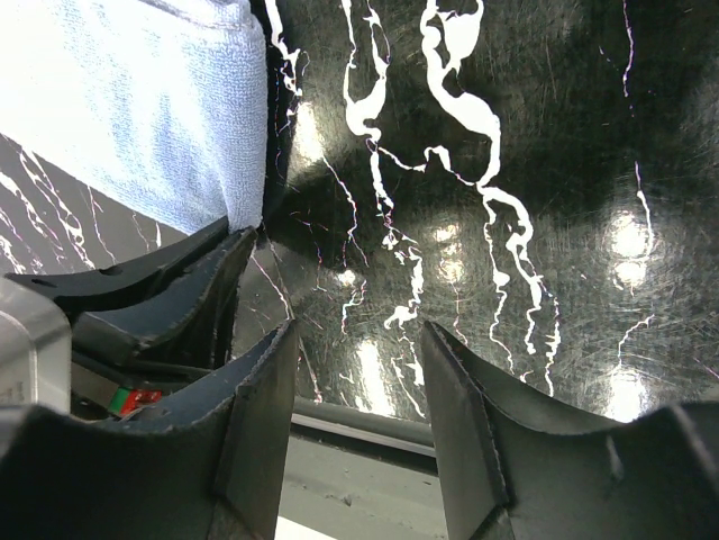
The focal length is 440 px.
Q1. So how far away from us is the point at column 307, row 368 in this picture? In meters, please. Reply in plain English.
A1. The camera is 0.291 metres from the point at column 307, row 368.

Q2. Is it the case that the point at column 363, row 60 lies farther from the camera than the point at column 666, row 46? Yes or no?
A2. yes

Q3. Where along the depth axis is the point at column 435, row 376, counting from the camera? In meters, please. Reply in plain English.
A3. 0.125 metres from the camera.

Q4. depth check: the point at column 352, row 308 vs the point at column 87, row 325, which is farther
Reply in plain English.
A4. Probably the point at column 352, row 308.

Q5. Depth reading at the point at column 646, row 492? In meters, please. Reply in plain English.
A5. 0.038 metres or so.

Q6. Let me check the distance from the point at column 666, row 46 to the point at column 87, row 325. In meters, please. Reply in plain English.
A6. Approximately 0.197 metres.

